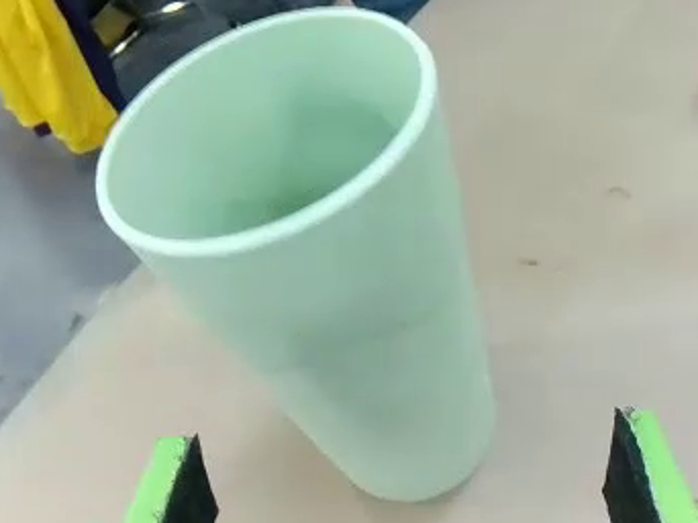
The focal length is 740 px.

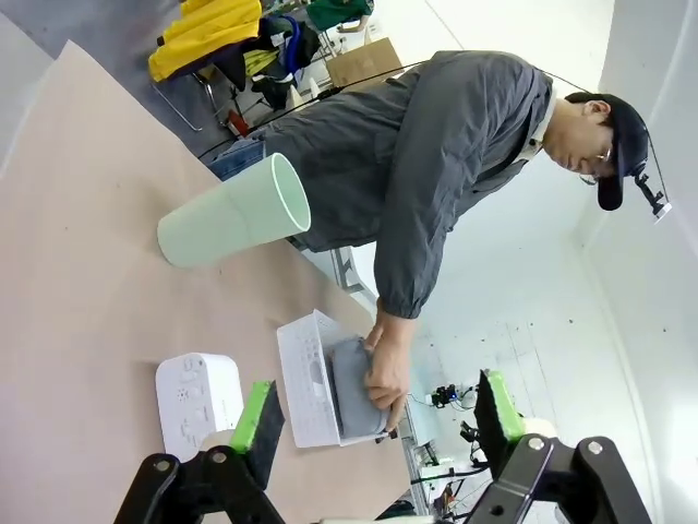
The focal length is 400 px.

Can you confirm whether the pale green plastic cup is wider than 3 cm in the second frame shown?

yes

